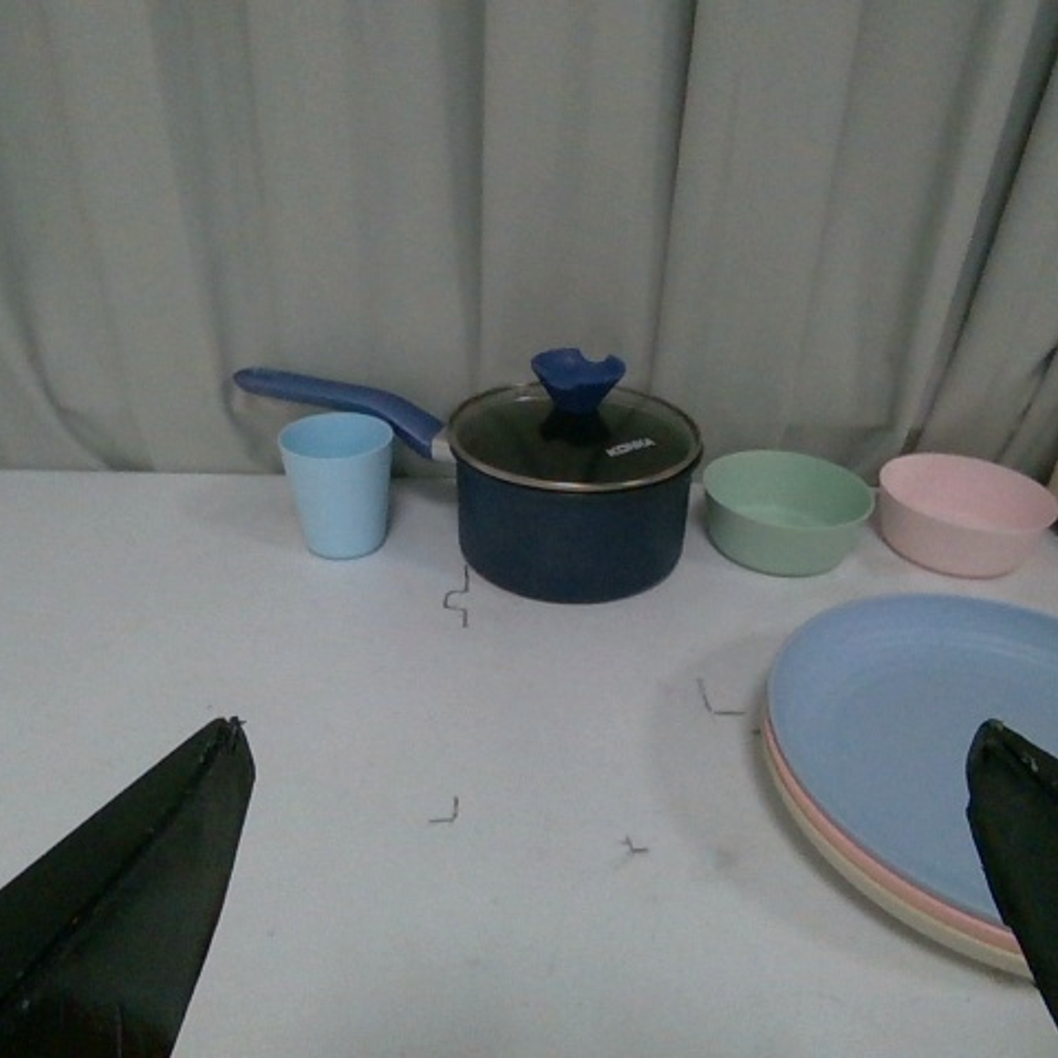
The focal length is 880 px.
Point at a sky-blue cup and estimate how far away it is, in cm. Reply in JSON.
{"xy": [318, 461], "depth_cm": 56.0}
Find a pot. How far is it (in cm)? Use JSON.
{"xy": [523, 457], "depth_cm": 54.6}
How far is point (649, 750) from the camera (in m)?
0.458
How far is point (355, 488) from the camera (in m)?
0.581
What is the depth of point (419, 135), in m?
0.552
